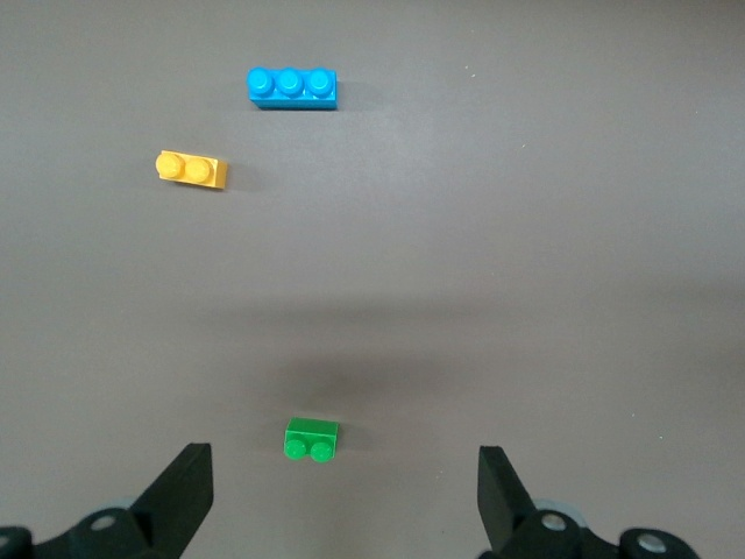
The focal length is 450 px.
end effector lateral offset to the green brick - 7.1 centimetres to the left
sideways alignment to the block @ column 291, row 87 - 7.9 centimetres to the left
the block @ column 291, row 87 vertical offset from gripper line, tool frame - 24.0 centimetres up
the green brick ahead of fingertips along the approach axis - 38.2 centimetres
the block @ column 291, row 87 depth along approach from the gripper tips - 32.8 centimetres
